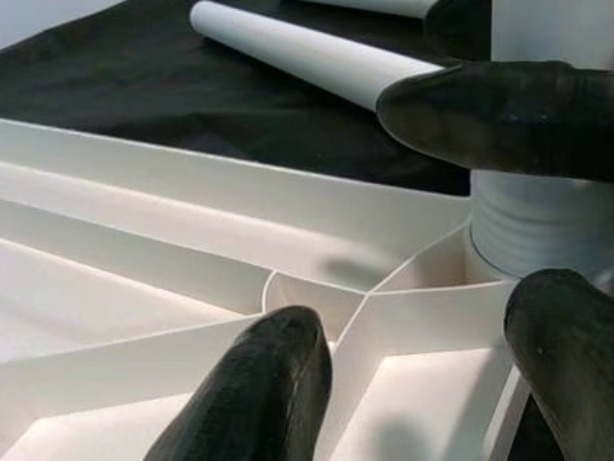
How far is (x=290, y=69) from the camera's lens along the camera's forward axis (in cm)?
37.1

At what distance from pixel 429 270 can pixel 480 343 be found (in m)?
0.035

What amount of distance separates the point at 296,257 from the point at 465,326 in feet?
0.306

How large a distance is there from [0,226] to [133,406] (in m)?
0.153

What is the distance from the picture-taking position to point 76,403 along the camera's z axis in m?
0.220

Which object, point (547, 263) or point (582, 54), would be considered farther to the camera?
point (547, 263)

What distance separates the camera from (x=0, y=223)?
0.316m

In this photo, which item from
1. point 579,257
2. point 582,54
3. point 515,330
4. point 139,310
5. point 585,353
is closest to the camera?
point 585,353

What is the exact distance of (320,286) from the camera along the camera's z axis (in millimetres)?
207

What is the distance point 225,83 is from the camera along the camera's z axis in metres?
0.395

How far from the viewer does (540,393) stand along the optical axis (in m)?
0.088

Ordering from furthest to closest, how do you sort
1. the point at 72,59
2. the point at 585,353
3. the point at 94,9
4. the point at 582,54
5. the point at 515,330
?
the point at 94,9 > the point at 72,59 > the point at 582,54 > the point at 515,330 > the point at 585,353

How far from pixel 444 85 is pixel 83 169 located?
0.240 meters

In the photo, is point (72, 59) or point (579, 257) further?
point (72, 59)

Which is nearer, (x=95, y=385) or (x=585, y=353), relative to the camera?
(x=585, y=353)

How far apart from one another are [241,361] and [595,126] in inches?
3.86

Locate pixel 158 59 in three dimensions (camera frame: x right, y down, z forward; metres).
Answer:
(-0.107, -0.125, 0.447)

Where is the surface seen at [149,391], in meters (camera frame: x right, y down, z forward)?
(-0.055, 0.057, 0.215)

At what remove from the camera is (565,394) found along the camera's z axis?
0.256 feet

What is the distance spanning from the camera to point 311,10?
0.474 m

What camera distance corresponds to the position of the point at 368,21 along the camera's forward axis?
1.415 ft

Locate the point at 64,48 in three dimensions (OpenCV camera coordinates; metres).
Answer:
(-0.193, -0.146, 0.499)

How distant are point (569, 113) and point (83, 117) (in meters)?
0.351
